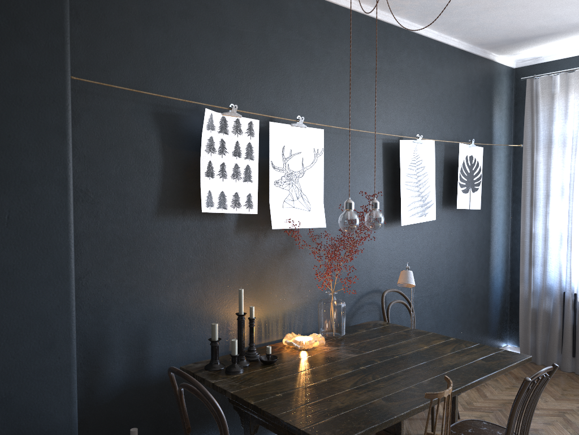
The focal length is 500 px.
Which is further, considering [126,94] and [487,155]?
[487,155]

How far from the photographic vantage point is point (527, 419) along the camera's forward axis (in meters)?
2.45

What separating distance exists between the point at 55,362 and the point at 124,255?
648mm

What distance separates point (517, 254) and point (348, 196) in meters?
2.53

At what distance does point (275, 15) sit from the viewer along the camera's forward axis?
3125mm

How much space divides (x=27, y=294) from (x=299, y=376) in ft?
4.24

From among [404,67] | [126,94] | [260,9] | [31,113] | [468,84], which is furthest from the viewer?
[468,84]

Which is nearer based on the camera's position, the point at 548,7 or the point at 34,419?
the point at 34,419

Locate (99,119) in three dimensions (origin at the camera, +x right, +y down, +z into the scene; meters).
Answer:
(-0.93, -0.52, 2.45)

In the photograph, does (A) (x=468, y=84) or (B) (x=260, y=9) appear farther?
(A) (x=468, y=84)

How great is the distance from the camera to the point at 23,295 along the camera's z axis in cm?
199

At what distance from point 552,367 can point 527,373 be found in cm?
253

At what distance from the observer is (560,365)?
4757 millimetres

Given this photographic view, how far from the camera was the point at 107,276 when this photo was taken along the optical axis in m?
2.51

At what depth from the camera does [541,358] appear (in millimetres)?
4872

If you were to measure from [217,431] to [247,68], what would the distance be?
2.17 metres

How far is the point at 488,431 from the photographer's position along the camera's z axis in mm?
2613

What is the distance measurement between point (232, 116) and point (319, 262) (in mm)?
1199

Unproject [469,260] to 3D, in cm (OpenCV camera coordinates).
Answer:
(169, 33, 472)

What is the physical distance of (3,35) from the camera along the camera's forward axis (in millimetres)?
1909

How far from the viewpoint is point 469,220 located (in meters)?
4.70

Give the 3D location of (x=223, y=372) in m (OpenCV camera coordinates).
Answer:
(-0.34, 0.75, 2.55)

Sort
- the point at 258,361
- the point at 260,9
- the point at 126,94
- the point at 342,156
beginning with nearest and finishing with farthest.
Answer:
1. the point at 126,94
2. the point at 258,361
3. the point at 260,9
4. the point at 342,156
